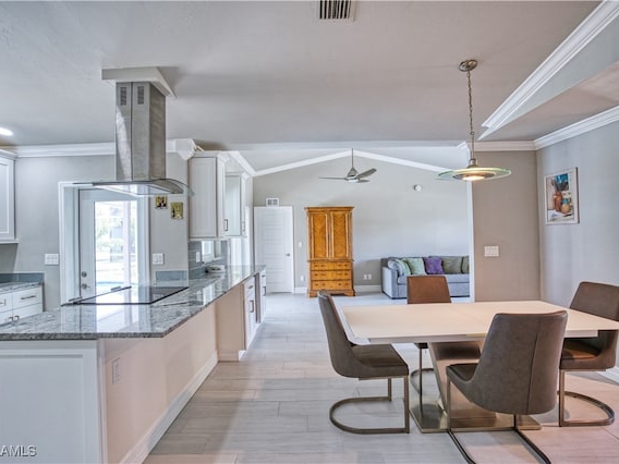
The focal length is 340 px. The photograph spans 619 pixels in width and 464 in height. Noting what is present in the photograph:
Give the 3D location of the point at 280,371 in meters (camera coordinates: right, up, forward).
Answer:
(-0.28, -1.37, 3.35)

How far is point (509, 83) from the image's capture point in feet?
8.15

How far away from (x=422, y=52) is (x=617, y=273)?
2.61m

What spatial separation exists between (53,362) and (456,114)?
3.38m

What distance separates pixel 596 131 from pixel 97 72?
13.5ft

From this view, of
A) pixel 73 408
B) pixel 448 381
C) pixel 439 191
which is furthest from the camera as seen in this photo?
pixel 439 191

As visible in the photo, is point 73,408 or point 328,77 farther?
point 328,77

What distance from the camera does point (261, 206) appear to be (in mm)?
8007

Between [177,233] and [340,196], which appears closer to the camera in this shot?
[177,233]

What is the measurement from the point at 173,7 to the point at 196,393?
9.19ft

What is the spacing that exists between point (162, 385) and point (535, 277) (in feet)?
13.0

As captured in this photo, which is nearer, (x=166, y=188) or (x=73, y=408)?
(x=73, y=408)

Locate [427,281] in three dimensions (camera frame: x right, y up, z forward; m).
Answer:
(1.10, -0.46, 3.19)

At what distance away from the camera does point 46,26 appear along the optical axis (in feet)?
5.72

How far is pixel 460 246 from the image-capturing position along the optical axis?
7930 mm

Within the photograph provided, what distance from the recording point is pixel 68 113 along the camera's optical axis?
9.45ft

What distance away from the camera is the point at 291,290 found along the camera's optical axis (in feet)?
26.2

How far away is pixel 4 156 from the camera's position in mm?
3624

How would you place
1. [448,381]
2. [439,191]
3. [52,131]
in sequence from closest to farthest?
1. [448,381]
2. [52,131]
3. [439,191]

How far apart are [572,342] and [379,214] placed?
18.1 ft

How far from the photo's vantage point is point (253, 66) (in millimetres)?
2187

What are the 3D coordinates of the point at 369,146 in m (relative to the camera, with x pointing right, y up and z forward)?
(0.73, 1.04, 4.14)

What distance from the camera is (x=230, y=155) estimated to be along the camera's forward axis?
5538 mm
